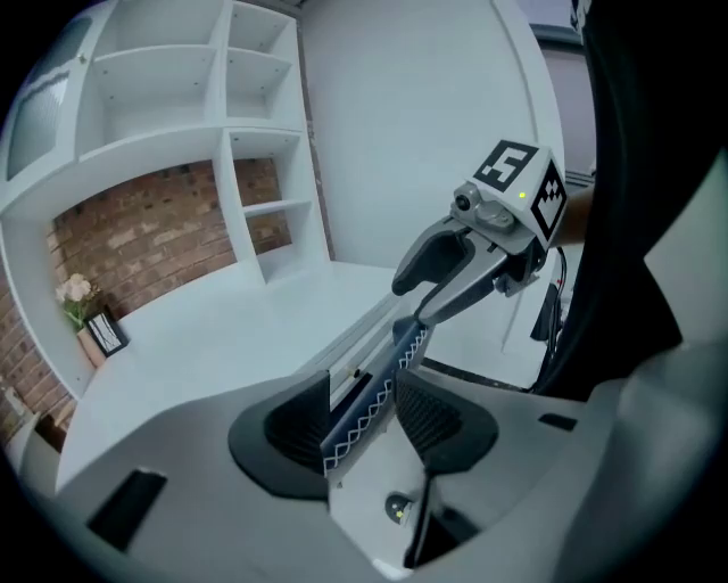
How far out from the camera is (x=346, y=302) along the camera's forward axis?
0.39 metres

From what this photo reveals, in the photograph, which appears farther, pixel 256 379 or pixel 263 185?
pixel 263 185

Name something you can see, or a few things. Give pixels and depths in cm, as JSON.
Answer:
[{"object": "desk", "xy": [229, 331], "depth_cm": 32.5}]

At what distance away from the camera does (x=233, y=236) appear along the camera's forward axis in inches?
20.21

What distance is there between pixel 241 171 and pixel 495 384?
66.18 inches

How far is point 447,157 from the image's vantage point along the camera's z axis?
52.7cm

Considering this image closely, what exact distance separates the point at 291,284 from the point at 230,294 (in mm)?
227

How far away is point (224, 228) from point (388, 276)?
710 mm

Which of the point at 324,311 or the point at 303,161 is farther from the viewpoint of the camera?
the point at 303,161

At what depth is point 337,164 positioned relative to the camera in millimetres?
833

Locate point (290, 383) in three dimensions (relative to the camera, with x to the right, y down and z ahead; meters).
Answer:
(-0.030, 0.040, 0.064)

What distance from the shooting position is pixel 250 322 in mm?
350

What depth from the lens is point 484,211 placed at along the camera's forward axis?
0.13m

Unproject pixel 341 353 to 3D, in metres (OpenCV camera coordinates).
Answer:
(-0.037, 0.122, 0.311)

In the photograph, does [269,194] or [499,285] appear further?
[269,194]

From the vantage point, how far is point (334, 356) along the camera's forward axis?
0.973 feet

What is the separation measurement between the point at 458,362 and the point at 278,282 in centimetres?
101.2

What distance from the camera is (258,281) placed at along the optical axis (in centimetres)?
49.9
